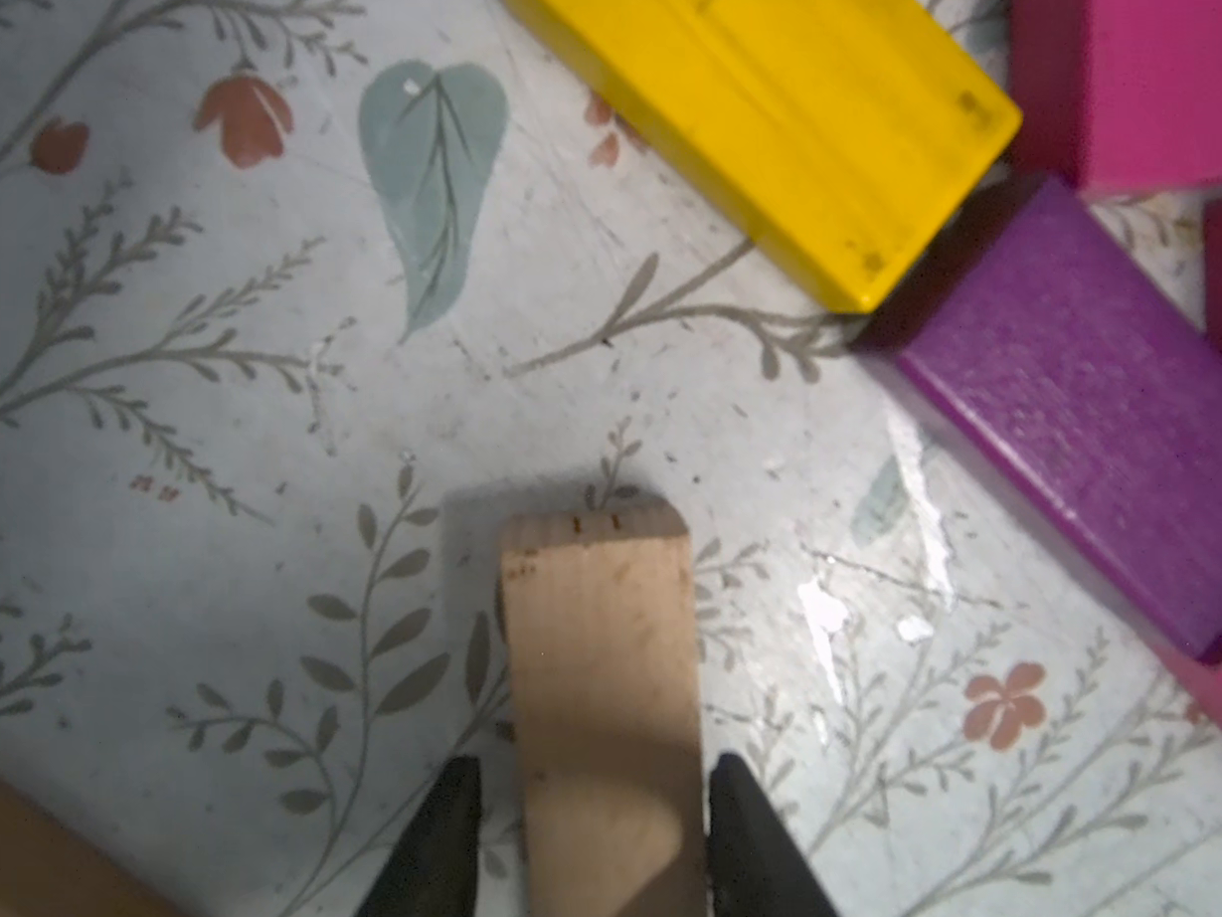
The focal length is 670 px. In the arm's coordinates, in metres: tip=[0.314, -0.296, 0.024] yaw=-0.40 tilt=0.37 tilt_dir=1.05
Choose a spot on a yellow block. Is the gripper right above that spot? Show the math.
Yellow block: at (719, 8)
Spot straight below the gripper: (590, 788)
Offset right in the image ≈ 0.015 m
Offset up in the image ≈ 0.094 m
Image right, in the arm's axes = (cos(yaw), sin(yaw)) = (cos(-0.40), sin(-0.40)) = (0.921, -0.389)
Image up, in the arm's axes = (-sin(yaw), cos(yaw)) = (0.389, 0.921)
Move = offset right × image right + offset up × image up = 0.015 × (0.921, -0.389) + 0.094 × (0.389, 0.921) = (0.050, 0.081) m
Target = tip + move = (0.314, -0.296) + (0.050, 0.081) = (0.364, -0.215) m
Length of the move = √(0.050² + 0.081²) = 0.095 m
Lined up (within 0.02 m)? 0.095 ≥ 0.02, so no
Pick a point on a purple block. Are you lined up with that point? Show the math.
Purple block: at (1030, 335)
Spot straight below the gripper: (590, 788)
Offset right in the image ≈ 0.054 m
Offset up in the image ≈ 0.060 m
Image right, in the arm's axes = (cos(yaw), sin(yaw)) = (cos(-0.40), sin(-0.40)) = (0.921, -0.389)
Image up, in the arm's axes = (-sin(yaw), cos(yaw)) = (0.389, 0.921)
Move = offset right × image right + offset up × image up = 0.054 × (0.921, -0.389) + 0.060 × (0.389, 0.921) = (0.073, 0.034) m
Target = tip + move = (0.314, -0.296) + (0.073, 0.034) = (0.387, -0.262) m
Length of the move = √(0.073² + 0.034²) = 0.081 m
Lined up (within 0.02 m)? 0.081 ≥ 0.02, so no
